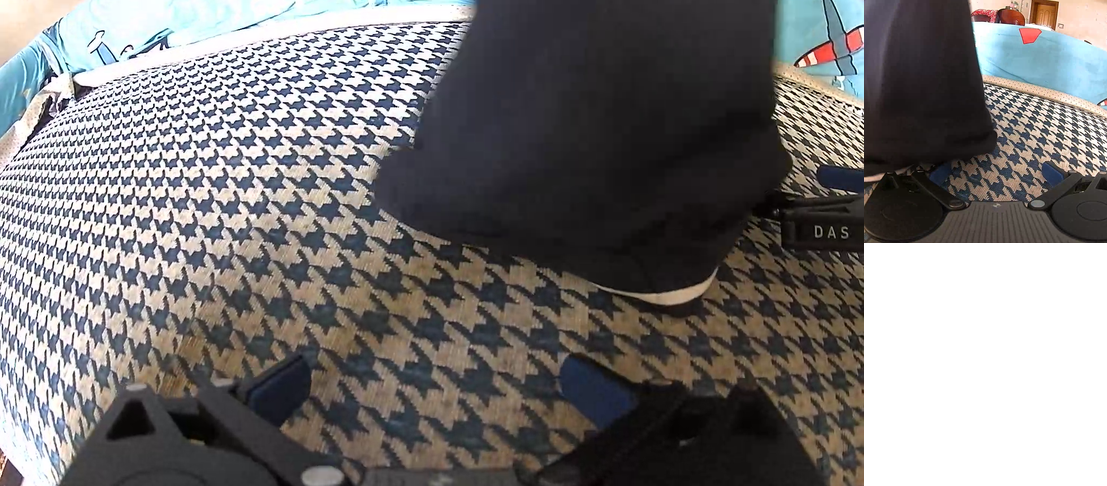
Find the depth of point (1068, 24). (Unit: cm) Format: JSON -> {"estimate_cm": 252.4}
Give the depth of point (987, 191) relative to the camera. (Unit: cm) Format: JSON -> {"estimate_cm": 11.9}
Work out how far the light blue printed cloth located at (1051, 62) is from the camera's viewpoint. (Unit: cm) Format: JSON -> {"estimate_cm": 27.7}
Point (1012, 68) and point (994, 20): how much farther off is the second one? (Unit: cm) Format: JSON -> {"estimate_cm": 89.4}
